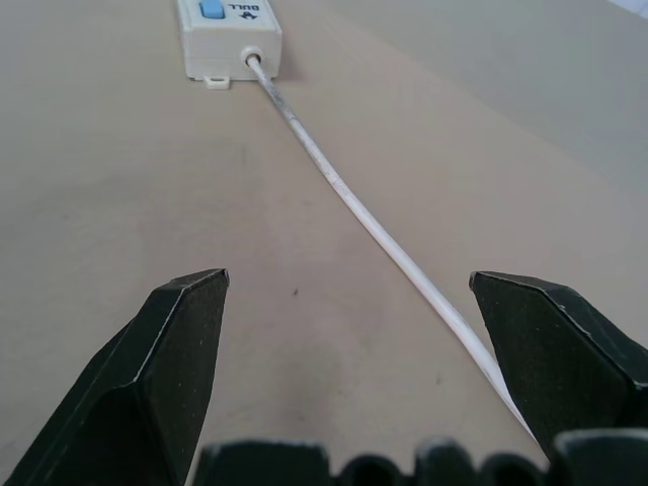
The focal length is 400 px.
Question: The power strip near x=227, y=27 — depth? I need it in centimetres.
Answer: 22.8 cm.

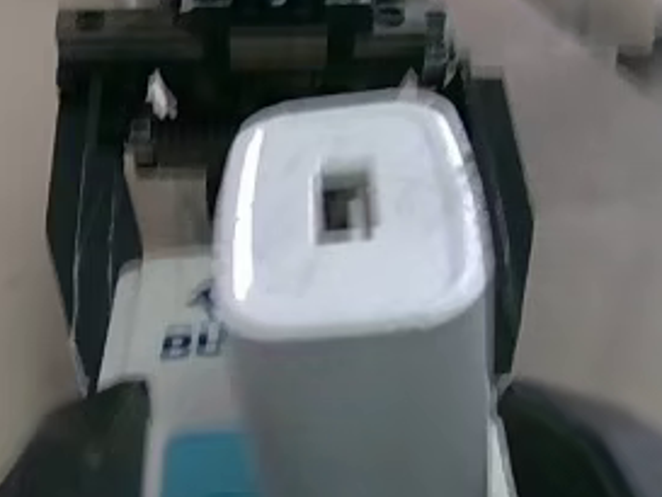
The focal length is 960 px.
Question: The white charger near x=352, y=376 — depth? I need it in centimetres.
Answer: 8.4 cm.

